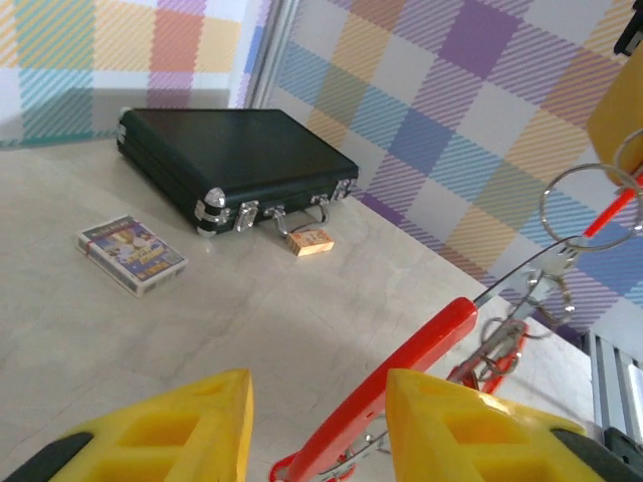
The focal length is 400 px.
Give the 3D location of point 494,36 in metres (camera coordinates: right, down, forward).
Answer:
(0.265, -0.305, 0.578)

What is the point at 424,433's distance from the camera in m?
0.065

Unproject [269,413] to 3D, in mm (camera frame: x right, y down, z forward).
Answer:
(-37, 138, 318)

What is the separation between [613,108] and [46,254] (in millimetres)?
415

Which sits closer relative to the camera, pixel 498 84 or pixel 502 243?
pixel 498 84

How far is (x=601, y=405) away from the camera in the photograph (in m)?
0.490

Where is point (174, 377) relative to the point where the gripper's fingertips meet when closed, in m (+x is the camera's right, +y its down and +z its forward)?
(-0.113, 0.072, 0.220)

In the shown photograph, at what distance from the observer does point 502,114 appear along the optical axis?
1.985 feet

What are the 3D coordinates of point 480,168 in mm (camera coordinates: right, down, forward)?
(271, -122, 644)

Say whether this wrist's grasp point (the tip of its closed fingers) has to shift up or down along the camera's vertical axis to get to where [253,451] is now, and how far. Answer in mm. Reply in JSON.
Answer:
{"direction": "down", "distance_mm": 120}

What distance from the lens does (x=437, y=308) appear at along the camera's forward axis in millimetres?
522

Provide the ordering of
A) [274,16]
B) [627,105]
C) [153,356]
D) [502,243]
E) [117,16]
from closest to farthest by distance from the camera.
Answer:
1. [627,105]
2. [153,356]
3. [117,16]
4. [502,243]
5. [274,16]

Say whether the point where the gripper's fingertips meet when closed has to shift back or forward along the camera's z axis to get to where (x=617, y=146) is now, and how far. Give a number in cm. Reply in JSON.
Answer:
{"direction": "forward", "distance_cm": 1.8}

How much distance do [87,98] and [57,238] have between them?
0.256 meters

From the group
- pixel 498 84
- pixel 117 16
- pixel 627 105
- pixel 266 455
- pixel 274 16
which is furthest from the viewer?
pixel 274 16

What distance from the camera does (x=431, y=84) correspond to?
64.4 cm

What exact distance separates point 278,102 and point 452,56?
1.138ft

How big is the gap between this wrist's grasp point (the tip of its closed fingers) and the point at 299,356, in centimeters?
29.2

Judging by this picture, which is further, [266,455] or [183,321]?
[183,321]

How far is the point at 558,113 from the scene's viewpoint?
0.568 meters

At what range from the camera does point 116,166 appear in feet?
1.641

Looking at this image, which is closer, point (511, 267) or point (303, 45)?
point (511, 267)

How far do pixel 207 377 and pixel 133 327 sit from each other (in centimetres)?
7.6

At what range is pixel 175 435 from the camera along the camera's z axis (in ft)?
0.240

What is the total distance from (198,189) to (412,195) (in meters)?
0.422

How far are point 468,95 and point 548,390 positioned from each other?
439mm

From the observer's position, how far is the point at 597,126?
12.3 centimetres
